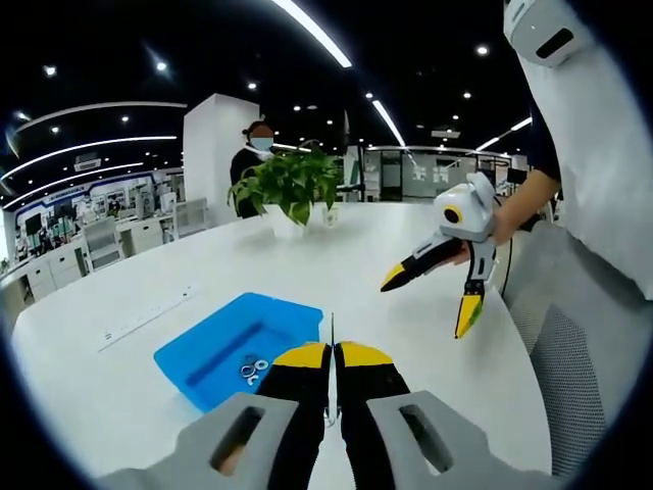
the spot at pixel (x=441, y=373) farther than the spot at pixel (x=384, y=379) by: 11 centimeters
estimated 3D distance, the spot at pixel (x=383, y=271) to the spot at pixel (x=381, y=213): 82 centimeters
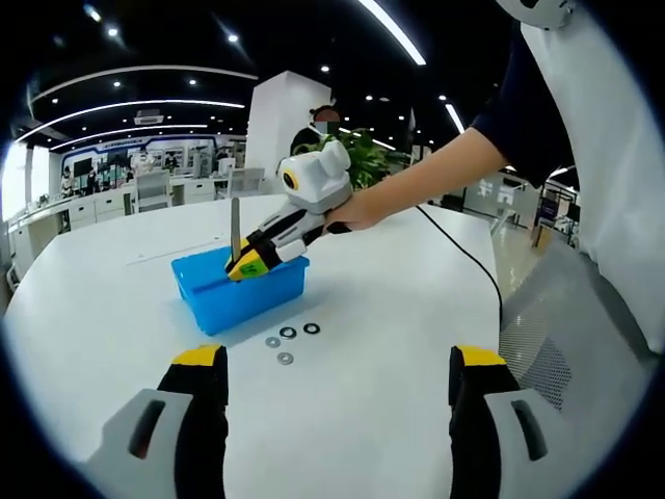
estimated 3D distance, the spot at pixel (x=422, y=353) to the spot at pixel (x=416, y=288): 16 centimeters
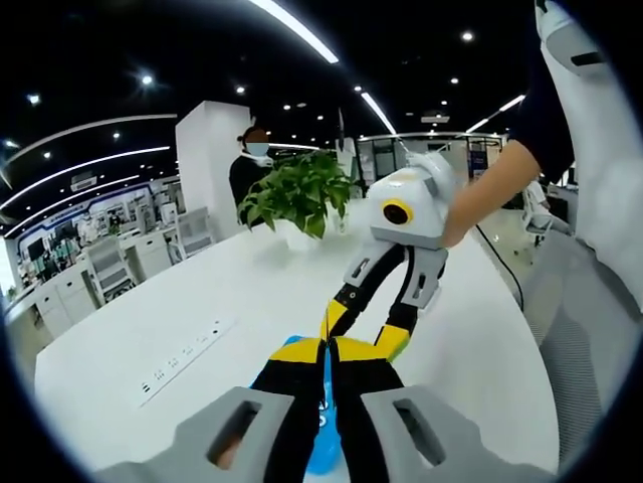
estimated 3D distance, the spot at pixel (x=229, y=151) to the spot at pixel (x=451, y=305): 345 centimeters
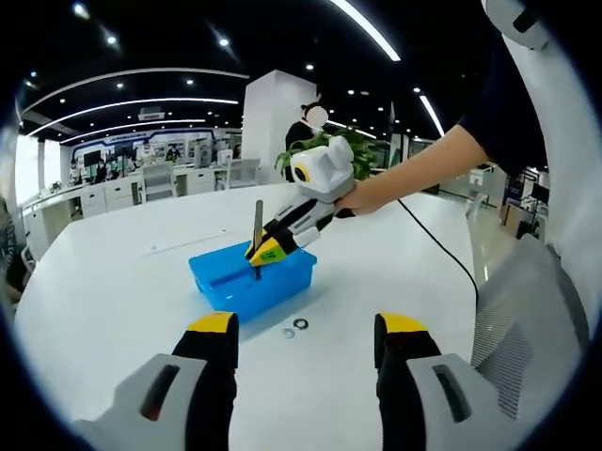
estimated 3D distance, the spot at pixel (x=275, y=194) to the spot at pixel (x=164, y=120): 576 centimeters
